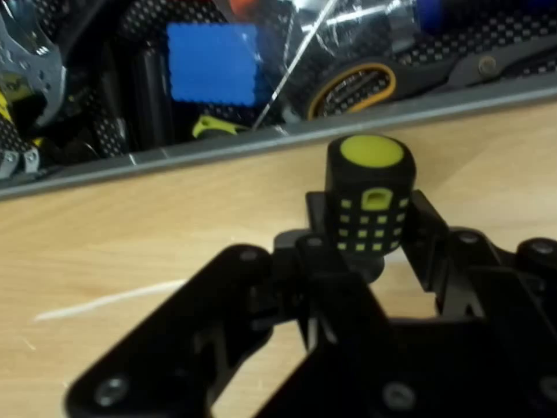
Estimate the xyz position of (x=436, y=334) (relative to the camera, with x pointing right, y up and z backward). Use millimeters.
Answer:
(33, -26, -86)

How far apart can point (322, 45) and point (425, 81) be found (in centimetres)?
5.9

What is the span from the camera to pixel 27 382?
287 millimetres

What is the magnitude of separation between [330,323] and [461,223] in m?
0.12

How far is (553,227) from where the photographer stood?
0.559 feet

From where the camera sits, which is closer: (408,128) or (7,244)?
(408,128)

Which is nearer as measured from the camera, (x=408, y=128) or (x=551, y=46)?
(x=408, y=128)

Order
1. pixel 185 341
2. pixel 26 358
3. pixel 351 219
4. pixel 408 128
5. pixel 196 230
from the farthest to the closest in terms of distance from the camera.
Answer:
pixel 26 358
pixel 196 230
pixel 408 128
pixel 351 219
pixel 185 341

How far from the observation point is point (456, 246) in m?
0.12

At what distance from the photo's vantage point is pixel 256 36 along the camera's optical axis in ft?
0.71

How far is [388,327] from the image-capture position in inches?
3.21

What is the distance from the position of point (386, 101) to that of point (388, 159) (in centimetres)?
11.1

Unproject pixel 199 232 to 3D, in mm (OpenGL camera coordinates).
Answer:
(-38, -12, -211)

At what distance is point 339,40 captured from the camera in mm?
222

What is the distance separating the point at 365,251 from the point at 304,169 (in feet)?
0.17

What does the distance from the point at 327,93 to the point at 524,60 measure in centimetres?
10.5

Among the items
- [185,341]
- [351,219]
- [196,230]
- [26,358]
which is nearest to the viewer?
[185,341]

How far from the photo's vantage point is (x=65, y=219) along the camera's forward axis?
0.23 m

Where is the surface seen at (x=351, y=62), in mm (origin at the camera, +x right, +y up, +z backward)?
(39, 79, -226)

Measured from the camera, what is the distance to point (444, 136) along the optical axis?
0.17 meters

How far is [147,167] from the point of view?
0.21 m

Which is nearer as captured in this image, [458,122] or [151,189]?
[458,122]

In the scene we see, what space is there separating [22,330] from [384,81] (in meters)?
0.26
